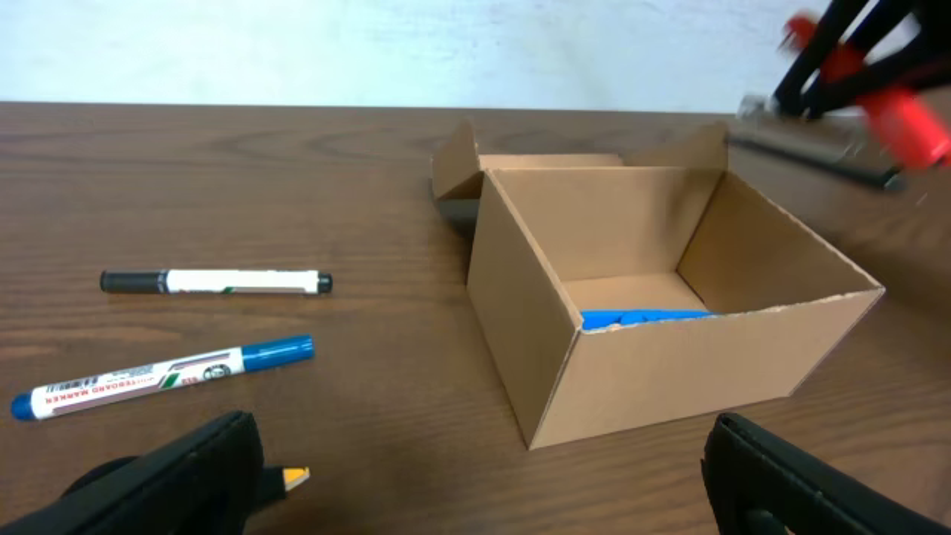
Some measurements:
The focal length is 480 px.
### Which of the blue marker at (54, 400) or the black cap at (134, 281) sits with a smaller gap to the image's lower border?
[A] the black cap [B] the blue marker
[B]

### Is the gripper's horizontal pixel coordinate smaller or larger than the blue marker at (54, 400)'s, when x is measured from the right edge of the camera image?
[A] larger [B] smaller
[B]

